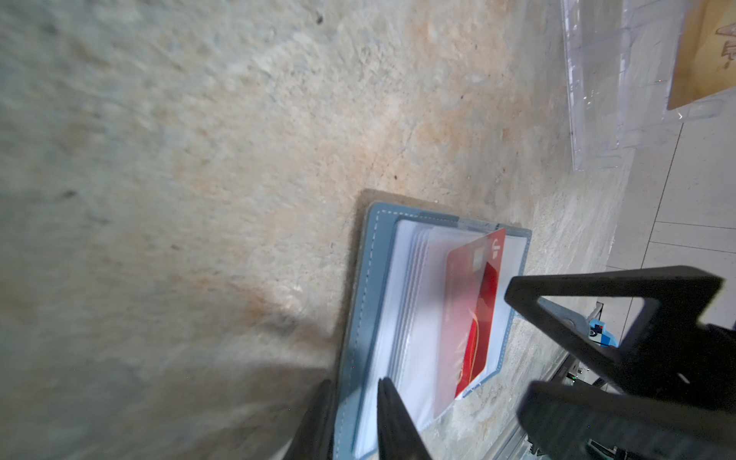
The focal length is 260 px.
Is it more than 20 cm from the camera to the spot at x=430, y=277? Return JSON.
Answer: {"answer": false}
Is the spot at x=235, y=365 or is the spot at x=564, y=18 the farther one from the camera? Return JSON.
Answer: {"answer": "spot at x=564, y=18"}
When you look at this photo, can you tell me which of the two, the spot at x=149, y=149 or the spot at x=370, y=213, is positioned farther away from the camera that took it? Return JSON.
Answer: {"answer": "spot at x=370, y=213"}
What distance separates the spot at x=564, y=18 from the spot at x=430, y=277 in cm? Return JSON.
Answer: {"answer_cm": 18.8}
